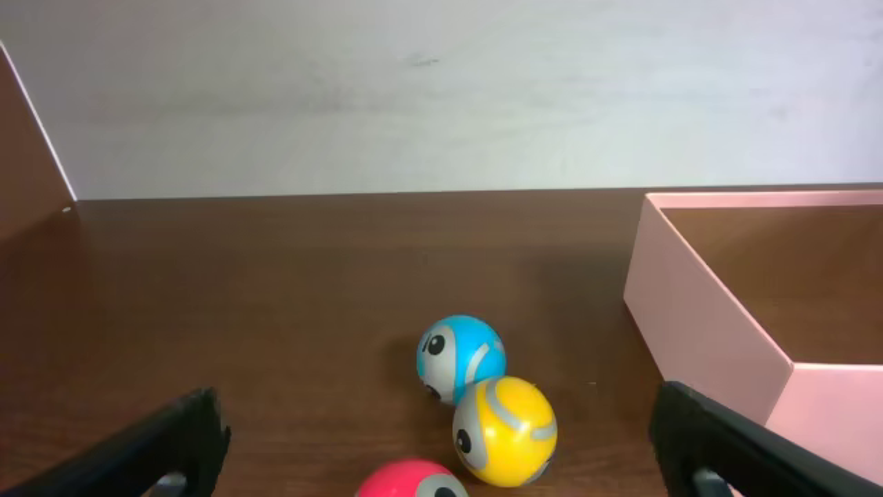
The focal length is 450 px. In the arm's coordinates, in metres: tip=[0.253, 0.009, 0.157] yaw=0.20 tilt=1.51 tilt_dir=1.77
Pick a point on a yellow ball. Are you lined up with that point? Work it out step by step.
Yellow ball: pixel (504, 418)
Spot straight below the gripper: below the image
Offset right in the image ≈ 0.029 m
Offset up in the image ≈ 0.092 m
Image right, in the arm's axes = (cos(yaw), sin(yaw)) = (cos(0.20), sin(0.20)) = (0.980, 0.199)
Image up, in the arm's axes = (-sin(yaw), cos(yaw)) = (-0.199, 0.980)
Move = offset right × image right + offset up × image up = 0.029 × (0.980, 0.199) + 0.092 × (-0.199, 0.980) = (0.010, 0.096) m
Goal = tip + move = (0.253, 0.009) + (0.010, 0.096) = (0.263, 0.105) m
Distance to move = √(0.010² + 0.096²) = 0.097 m
Lined up (within 0.02 m)? 0.097 ≥ 0.02, so no
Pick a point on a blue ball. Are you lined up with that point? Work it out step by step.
Blue ball: pixel (461, 354)
Spot straight below the gripper: below the image
Offset right in the image ≈ 0.008 m
Offset up in the image ≈ 0.142 m
Image right, in the arm's axes = (cos(yaw), sin(yaw)) = (cos(0.20), sin(0.20)) = (0.980, 0.199)
Image up, in the arm's axes = (-sin(yaw), cos(yaw)) = (-0.199, 0.980)
Move = offset right × image right + offset up × image up = 0.008 × (0.980, 0.199) + 0.142 × (-0.199, 0.980) = (-0.020, 0.141) m
Goal = tip + move = (0.253, 0.009) + (-0.020, 0.141) = (0.233, 0.150) m
Distance to move = √((-0.020)² + 0.141²) = 0.142 m
Lined up (within 0.02 m)? 0.142 ≥ 0.02, so no
